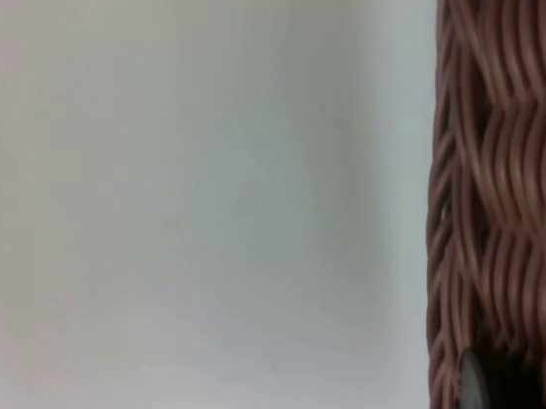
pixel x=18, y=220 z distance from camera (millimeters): 273
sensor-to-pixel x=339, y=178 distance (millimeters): 339
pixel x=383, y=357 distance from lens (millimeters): 349
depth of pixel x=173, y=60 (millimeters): 302
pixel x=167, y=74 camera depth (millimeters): 301
